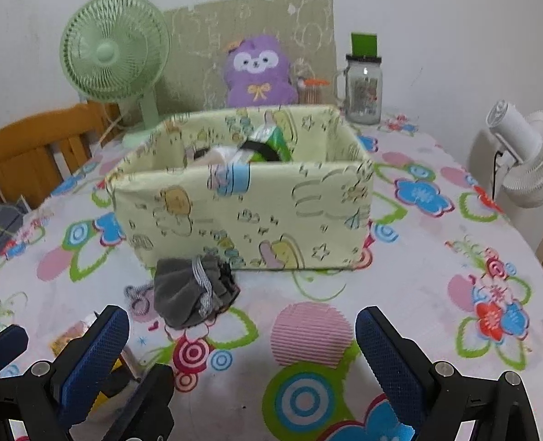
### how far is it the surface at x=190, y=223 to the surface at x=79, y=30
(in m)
0.445

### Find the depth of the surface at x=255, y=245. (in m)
0.212

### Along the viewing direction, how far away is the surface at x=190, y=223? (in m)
0.200

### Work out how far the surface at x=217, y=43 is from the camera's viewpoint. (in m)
0.550

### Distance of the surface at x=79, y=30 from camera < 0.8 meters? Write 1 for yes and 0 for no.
1

